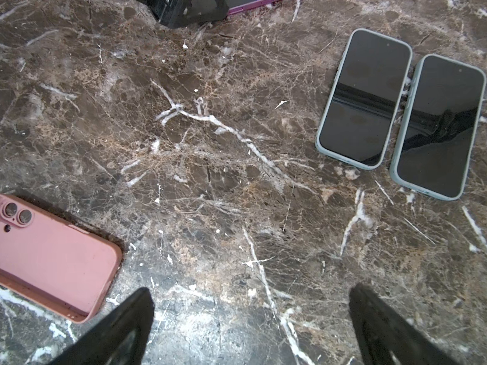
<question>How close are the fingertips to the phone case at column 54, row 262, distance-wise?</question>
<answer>239 mm</answer>
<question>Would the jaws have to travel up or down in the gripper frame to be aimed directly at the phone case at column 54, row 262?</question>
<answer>down</answer>
